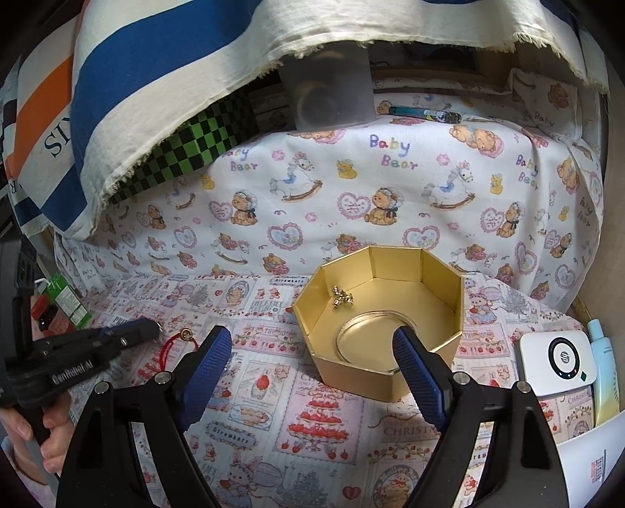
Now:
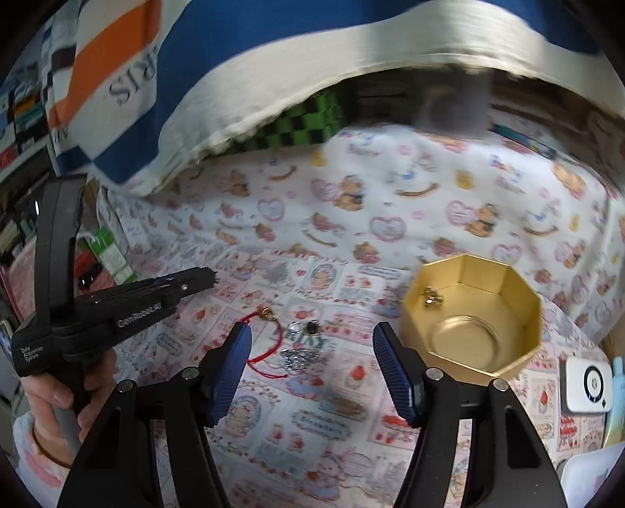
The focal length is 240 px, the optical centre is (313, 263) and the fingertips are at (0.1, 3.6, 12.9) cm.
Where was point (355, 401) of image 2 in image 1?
[260, 411]
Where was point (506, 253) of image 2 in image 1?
[421, 237]
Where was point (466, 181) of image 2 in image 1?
[350, 170]
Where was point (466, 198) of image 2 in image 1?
[356, 187]
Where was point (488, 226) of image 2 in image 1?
[389, 211]
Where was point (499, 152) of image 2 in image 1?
[378, 131]
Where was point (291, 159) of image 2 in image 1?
[189, 187]
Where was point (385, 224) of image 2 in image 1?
[282, 232]
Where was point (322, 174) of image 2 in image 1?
[214, 195]
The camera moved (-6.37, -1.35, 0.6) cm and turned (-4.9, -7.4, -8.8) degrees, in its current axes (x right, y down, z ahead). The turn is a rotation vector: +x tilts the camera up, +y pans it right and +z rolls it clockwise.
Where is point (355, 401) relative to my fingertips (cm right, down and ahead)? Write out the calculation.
Match in image 1: (260, 411)
Lens distortion: too large to triangulate
Depth ≈ 15.2 cm
Right of the camera ≈ 3.1 cm
Down from the camera ≈ 10.1 cm
From the fingertips = (right, down, depth) − fingertips = (3.1, 10.1, 15.2) − (0.1, 3.6, 12.9) = (3.0, 6.5, 2.3) cm
Would closing now pinch that exact spot? no
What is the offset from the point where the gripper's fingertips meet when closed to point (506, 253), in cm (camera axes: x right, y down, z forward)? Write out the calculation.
Match in image 1: (421, 237)
Lens distortion: too large to triangulate
Depth ≈ 18.2 cm
Right of the camera ≈ 19.3 cm
Down from the camera ≈ -1.0 cm
From the fingertips = (right, down, depth) − fingertips = (19.3, -1.0, 18.2) − (0.1, 3.6, 12.9) = (19.2, -4.6, 5.3) cm
Would closing now pinch that exact spot? no
